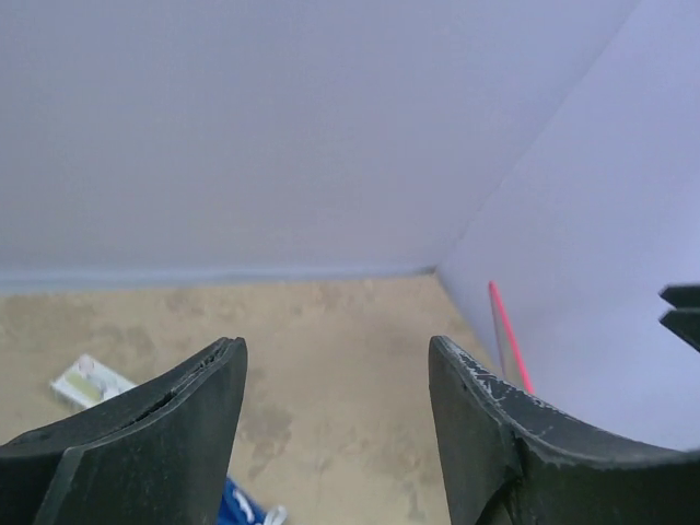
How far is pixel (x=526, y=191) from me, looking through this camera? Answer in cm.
Its depth is about 96.5 cm.
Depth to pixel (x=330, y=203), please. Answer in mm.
About 838 mm from the camera.
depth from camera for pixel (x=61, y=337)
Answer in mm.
Pixel (x=61, y=337) sits about 648 mm away.
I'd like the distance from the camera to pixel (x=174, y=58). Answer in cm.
It's about 55.4 cm away.
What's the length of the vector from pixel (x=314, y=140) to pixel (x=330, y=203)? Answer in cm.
My estimate is 14.4 cm.
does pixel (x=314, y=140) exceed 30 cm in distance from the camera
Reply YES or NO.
YES.
